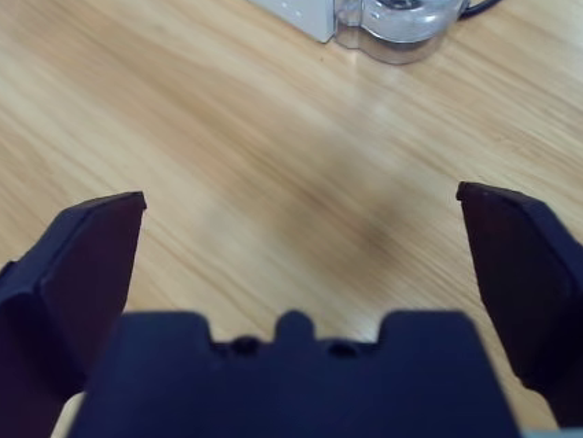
Figure out whether the spot at pixel <41, 150> or the spot at pixel <454, 201> is nearer the camera.
Answer: The spot at pixel <454, 201> sits closer.
From where this photo was taken, how far away is the spot at pixel <382, 198>? Give it in centimeters.
Answer: 26.4 cm.
Which of the two, the spot at pixel <380, 290> or the spot at pixel <266, 39>, is further from the camera?
Answer: The spot at pixel <266, 39> lies farther out.
The spot at pixel <28, 106> is how far from the camera? Give it in centimeters.
Answer: Roughly 30.7 cm.
So how far away from us is the spot at pixel <96, 181> in this picture? Give it in centimeters.
Answer: Somewhere near 28.9 cm.
Straight-line distance, the spot at pixel <41, 150> to the spot at pixel <96, 181>? Give it in centimeters.
Answer: 5.2 cm
